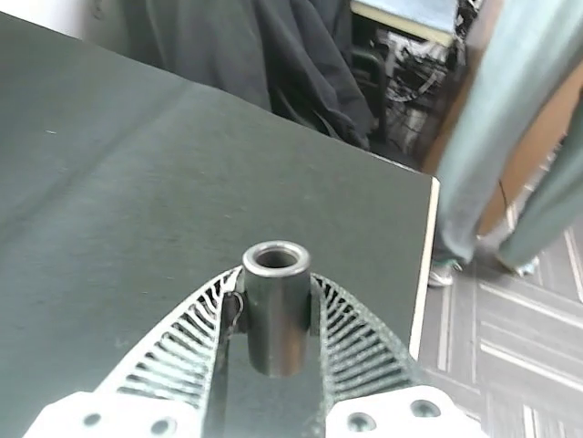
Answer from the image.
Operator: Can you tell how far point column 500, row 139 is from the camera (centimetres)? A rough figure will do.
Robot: 92 centimetres
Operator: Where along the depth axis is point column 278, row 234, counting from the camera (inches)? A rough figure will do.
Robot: 14 inches
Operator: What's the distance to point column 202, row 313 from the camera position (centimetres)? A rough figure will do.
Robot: 11 centimetres
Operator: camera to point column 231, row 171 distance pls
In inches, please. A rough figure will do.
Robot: 16 inches
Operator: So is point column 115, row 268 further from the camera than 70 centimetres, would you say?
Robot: no
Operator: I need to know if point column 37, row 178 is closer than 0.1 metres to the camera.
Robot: no
